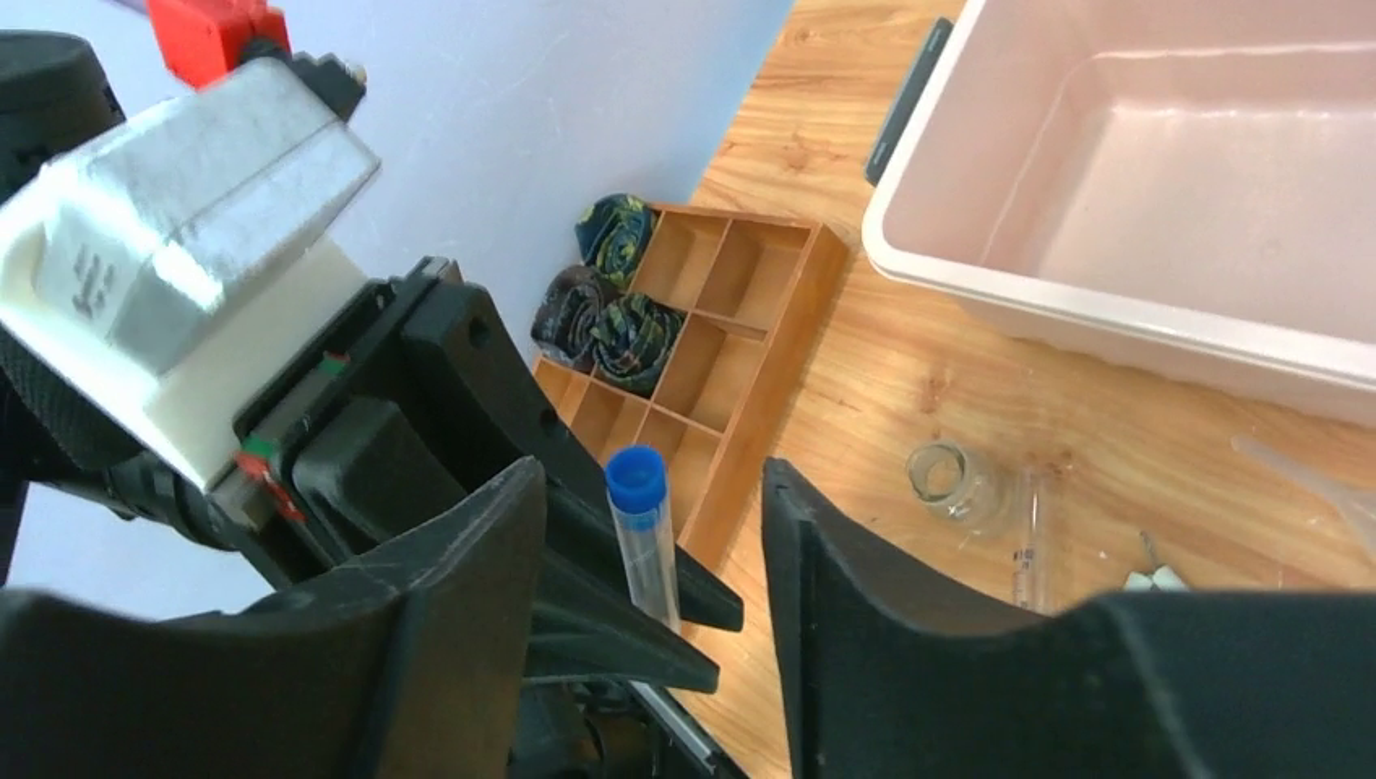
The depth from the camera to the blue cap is 14 cm.
